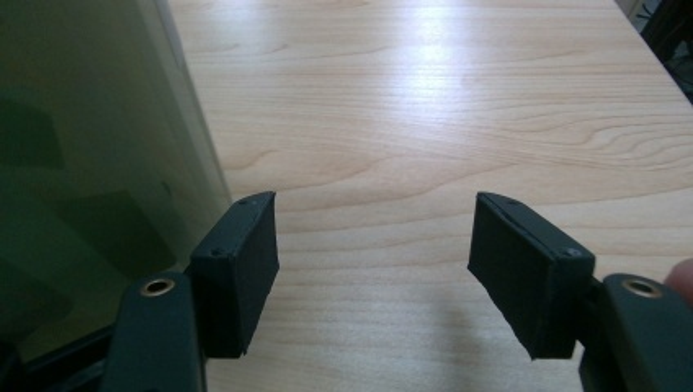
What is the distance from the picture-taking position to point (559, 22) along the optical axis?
0.228 meters

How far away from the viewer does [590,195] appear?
0.142m

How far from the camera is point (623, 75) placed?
0.189 meters

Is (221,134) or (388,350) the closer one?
(388,350)

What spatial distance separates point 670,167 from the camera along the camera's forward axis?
5.84 inches

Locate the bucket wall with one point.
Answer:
[89, 164]

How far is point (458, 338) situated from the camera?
0.112m

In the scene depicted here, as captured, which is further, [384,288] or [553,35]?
[553,35]

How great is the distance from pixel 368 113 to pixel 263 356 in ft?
0.401

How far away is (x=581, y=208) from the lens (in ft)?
0.455

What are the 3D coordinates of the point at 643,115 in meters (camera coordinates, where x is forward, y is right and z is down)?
(0.169, 0.143, -0.039)

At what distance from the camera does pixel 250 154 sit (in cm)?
16.9

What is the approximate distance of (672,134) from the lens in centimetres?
16.0

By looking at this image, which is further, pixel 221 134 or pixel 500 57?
pixel 500 57

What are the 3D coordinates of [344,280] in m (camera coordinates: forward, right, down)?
(0.126, 0.000, 0.030)

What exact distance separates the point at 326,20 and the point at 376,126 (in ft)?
0.391

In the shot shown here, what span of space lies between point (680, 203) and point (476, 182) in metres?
0.077

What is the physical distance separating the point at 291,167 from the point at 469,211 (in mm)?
79
